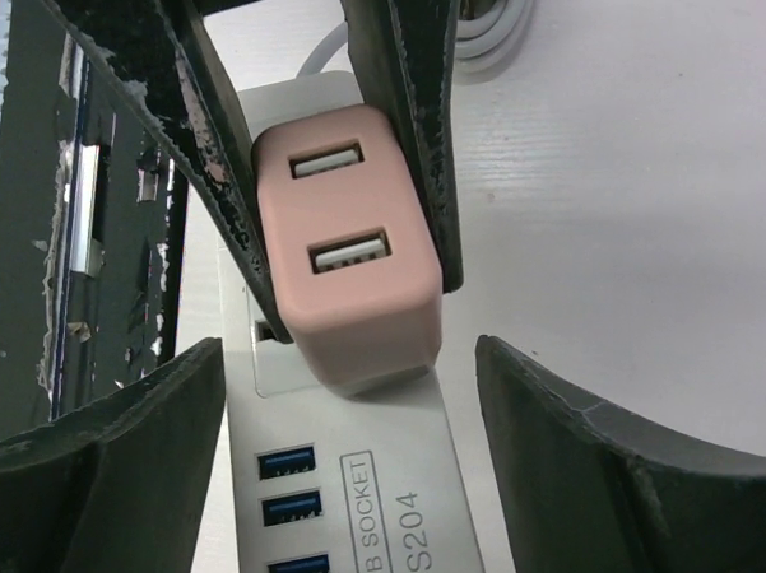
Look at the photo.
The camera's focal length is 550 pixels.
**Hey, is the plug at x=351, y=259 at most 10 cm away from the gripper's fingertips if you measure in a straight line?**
Yes.

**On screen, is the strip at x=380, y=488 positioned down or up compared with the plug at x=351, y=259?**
Down.

